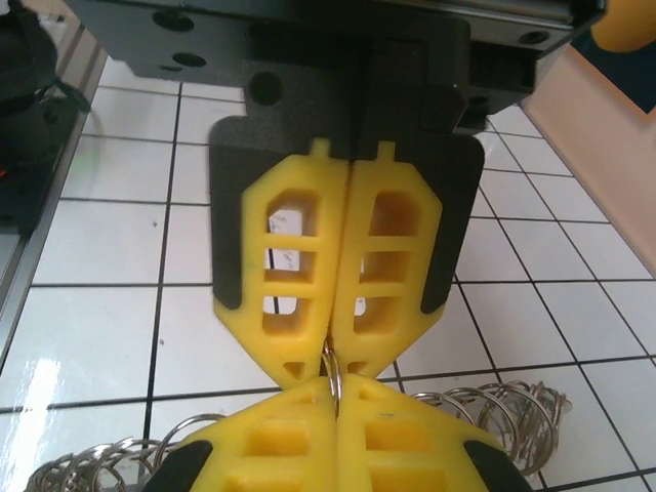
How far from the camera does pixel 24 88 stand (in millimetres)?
328

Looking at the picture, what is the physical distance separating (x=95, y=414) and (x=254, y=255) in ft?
0.88

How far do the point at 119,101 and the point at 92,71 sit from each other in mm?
74

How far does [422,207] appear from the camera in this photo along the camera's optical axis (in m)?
0.08

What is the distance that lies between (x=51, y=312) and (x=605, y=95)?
794 millimetres

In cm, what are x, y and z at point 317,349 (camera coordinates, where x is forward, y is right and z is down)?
(9.1, -0.2, 2.2)

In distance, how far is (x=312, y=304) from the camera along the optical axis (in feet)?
0.29

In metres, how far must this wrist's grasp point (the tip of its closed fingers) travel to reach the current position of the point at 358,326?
0.02

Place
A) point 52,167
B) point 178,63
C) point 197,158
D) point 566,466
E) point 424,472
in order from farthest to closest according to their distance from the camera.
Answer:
point 197,158 > point 52,167 > point 566,466 > point 178,63 > point 424,472

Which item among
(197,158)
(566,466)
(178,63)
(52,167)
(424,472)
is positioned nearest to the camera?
(424,472)

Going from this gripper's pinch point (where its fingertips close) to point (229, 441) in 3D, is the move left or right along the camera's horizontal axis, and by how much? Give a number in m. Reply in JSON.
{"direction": "left", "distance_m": 0.018}

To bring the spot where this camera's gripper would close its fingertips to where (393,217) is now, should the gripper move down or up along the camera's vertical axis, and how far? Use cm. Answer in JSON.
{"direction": "up", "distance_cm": 4.2}

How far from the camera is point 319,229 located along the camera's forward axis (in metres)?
0.08

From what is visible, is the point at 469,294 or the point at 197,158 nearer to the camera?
the point at 469,294

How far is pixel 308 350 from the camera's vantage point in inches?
3.58

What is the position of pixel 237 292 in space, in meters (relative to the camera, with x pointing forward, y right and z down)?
(0.083, -0.019, 0.009)

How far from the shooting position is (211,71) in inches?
3.61

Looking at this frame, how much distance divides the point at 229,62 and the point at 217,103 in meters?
0.50

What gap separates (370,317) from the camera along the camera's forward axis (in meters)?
0.10

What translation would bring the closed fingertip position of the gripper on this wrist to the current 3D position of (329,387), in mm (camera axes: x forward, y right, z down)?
(-10, -2, -6)

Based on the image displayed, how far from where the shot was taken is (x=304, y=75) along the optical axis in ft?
0.24

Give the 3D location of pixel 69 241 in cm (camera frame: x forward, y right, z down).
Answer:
(35.7, -23.0, -0.8)

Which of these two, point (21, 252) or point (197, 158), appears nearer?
point (21, 252)

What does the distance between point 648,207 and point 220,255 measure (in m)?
0.69

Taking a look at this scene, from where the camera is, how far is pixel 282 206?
0.277 feet

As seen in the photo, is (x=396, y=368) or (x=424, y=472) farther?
(x=396, y=368)

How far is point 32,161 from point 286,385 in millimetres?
419
